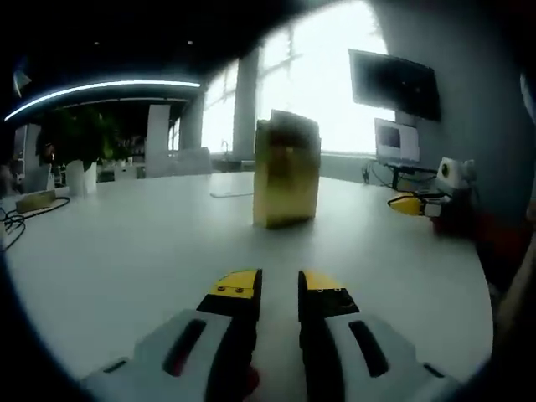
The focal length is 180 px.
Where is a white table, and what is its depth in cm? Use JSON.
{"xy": [126, 250], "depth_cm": 15.9}
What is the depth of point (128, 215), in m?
0.273
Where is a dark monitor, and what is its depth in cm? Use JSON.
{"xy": [393, 82], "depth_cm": 67.7}
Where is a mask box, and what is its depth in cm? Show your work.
Position in the image: (286, 172)
Edge pixels: (284, 224), (290, 113)
Size in the image = √((290 − 284)² + (224 − 113)²) = 111 px
True size ≈ 18.0 cm
Distance = focal length × true size / size in the image = 180 × 18.0 / 111 = 29.2 cm
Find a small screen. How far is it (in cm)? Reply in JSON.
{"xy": [398, 141], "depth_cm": 79.7}
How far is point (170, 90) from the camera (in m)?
3.609
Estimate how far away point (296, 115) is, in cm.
26.7
